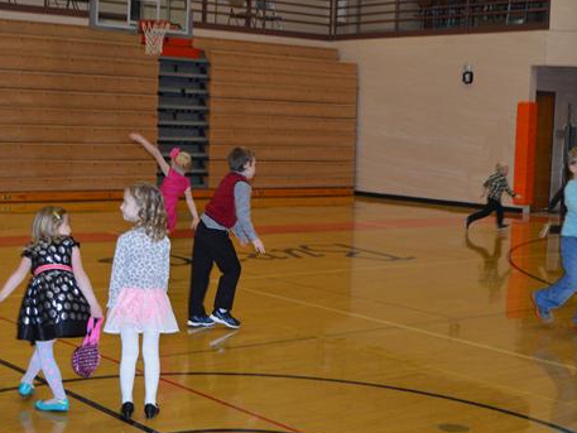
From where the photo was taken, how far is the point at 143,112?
23.0m

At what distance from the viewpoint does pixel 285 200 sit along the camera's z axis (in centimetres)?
2472

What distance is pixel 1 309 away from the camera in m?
9.42

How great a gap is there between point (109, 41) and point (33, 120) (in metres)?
2.71

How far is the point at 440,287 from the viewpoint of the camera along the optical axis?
11802mm

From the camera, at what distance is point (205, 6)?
24.9 meters

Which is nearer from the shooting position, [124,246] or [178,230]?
[124,246]

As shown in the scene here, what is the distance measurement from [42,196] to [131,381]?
1619 centimetres

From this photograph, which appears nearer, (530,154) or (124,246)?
(124,246)

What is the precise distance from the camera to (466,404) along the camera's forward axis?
663 centimetres

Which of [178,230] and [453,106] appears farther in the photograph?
[453,106]

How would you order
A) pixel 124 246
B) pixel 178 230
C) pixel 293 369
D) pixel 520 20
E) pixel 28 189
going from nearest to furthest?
pixel 124 246 → pixel 293 369 → pixel 178 230 → pixel 28 189 → pixel 520 20

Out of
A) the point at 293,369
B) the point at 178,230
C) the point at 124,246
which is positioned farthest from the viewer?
the point at 178,230

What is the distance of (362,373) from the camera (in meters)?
7.38

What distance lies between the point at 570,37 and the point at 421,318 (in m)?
14.5

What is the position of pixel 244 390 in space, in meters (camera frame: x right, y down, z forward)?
(-0.31, 1.20, 6.75)

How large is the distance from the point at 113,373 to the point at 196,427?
143 cm

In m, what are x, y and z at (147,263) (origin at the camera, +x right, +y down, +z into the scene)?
(-0.87, 0.29, 5.96)

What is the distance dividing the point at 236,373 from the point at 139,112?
53.9 feet

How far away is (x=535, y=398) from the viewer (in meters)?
6.87

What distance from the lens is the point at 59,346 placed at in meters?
7.95

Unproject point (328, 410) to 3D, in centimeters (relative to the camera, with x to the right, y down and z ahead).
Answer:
(26, 126, 633)

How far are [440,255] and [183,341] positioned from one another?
7288 mm
